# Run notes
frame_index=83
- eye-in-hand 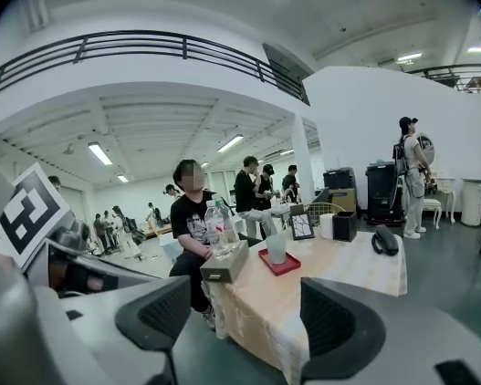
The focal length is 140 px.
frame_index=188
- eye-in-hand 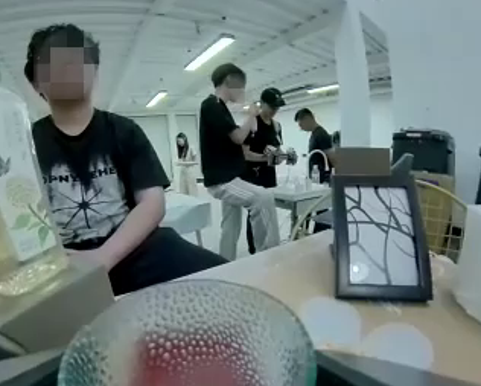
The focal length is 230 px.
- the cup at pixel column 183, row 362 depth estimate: 9 cm.
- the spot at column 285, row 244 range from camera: 39 cm.
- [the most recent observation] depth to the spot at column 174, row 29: 257 cm.
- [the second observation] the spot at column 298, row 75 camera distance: 452 cm.
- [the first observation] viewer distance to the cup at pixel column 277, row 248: 47 cm.
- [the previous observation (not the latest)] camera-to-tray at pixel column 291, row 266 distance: 43 cm.
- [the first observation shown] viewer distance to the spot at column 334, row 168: 271 cm.
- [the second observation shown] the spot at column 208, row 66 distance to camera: 386 cm.
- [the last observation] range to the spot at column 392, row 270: 23 cm.
